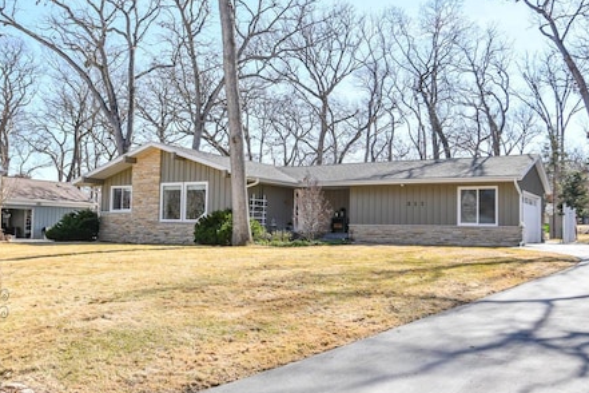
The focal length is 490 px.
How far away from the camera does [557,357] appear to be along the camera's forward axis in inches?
155

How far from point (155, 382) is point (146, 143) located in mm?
16333

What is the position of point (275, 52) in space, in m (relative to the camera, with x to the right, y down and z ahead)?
(-0.90, -7.23, 25.18)

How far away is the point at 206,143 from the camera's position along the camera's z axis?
1322 inches

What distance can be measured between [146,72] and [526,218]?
19.5m

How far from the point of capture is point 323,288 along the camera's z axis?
6948mm

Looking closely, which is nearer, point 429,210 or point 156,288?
point 156,288

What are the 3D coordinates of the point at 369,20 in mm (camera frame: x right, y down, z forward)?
(5048, -11755, 32973)

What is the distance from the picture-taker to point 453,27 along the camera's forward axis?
30894 mm

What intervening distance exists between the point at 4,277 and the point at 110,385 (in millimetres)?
5773

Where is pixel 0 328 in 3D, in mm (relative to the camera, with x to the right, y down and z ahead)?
(-2877, 1299, 5089)

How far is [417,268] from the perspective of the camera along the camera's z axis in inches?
348

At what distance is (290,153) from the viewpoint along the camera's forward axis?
38829 millimetres

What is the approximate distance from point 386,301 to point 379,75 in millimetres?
30107

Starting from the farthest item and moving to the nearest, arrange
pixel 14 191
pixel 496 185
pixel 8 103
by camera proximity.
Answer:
pixel 8 103, pixel 14 191, pixel 496 185

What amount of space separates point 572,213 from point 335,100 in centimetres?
1719

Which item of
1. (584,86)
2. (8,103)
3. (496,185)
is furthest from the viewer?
(8,103)

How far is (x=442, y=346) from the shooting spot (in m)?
4.37

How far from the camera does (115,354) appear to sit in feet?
14.0

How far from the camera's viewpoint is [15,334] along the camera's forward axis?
4.87m

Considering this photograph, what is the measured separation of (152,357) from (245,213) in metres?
10.9

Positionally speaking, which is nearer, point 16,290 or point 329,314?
point 329,314

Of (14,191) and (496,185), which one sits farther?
(14,191)
